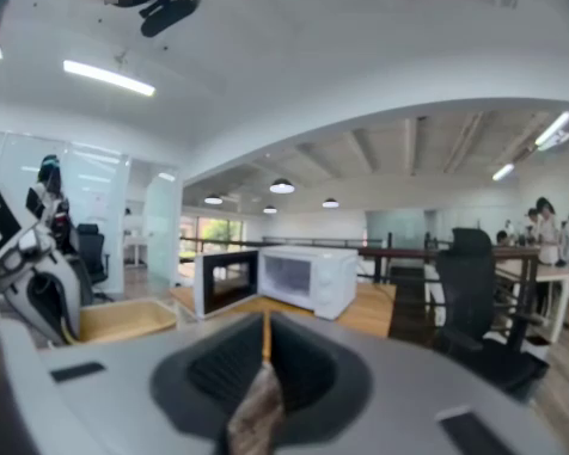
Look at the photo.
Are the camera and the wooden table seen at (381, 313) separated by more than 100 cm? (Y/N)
N
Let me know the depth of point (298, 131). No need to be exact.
The camera is 175 cm from point (298, 131).
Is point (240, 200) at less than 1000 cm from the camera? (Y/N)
Y
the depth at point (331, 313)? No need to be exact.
Around 63 cm.
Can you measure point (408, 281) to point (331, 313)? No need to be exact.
Close to 103 cm.
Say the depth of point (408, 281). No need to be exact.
Maybe 127 cm.
